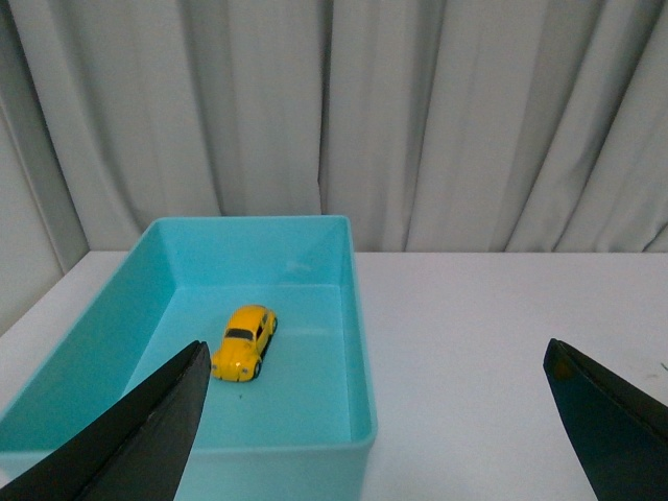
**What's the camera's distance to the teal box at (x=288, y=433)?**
about 0.367m

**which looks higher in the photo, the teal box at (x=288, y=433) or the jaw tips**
the jaw tips

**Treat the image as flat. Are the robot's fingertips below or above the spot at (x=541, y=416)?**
above

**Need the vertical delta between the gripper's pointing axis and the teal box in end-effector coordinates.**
down 0.249m

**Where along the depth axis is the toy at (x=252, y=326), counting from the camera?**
about 0.418m

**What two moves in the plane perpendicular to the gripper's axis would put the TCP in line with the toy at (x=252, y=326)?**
left 0.090m / down 0.200m

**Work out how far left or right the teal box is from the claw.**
left 0.048m

